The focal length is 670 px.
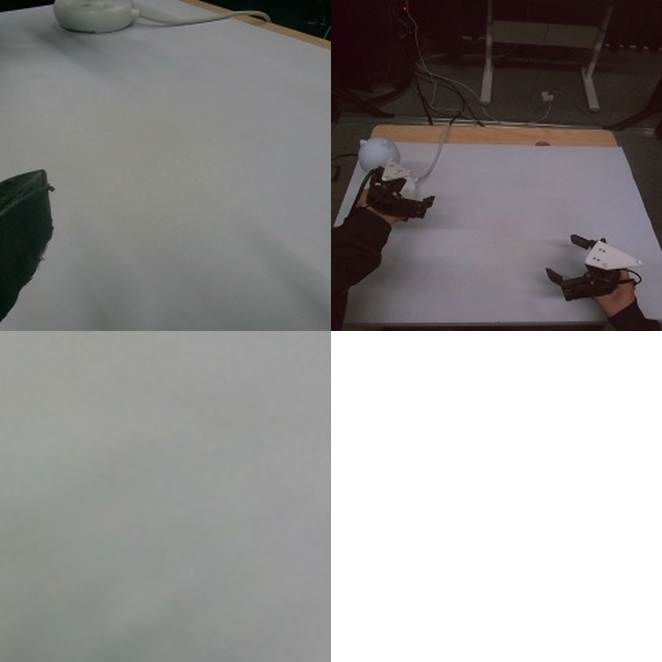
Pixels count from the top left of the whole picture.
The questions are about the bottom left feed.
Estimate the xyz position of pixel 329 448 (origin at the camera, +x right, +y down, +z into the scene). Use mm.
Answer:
(57, -18, 266)

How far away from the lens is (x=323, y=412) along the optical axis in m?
0.275

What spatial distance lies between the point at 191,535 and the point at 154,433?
4.3cm

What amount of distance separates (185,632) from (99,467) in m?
0.066

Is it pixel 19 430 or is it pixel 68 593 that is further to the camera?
pixel 19 430

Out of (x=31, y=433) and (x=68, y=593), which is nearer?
(x=68, y=593)

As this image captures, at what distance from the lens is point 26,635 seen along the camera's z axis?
0.205 metres

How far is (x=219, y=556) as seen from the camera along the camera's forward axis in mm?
234

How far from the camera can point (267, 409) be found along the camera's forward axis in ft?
0.887

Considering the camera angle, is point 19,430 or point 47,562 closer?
point 47,562

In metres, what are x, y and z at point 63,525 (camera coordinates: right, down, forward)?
(-0.035, 0.010, 0.227)

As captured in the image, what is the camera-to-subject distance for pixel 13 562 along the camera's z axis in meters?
0.217

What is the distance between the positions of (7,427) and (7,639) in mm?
82

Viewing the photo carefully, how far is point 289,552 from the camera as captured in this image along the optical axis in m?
0.240

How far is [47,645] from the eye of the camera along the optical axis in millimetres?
205

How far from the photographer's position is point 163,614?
0.219 m

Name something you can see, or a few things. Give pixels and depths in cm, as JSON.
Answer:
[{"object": "white worktop", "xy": [204, 387], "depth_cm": 27.1}]

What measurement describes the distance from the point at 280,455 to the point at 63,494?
8.2cm
